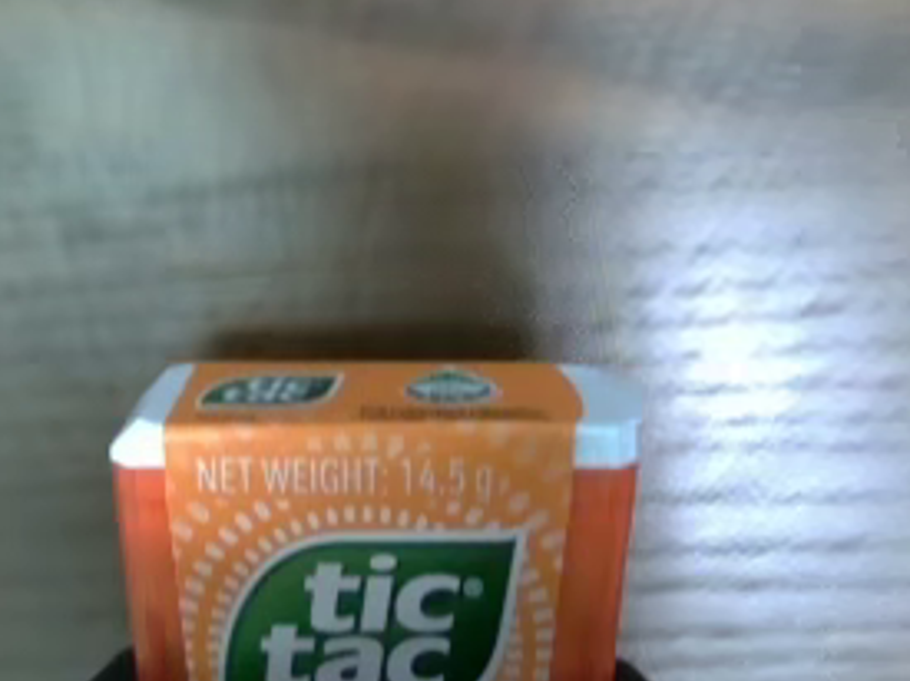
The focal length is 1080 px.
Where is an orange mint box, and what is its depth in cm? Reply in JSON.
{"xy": [372, 507], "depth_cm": 7.5}
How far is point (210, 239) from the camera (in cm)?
10.1
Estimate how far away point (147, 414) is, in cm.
7.8
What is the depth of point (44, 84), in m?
0.098
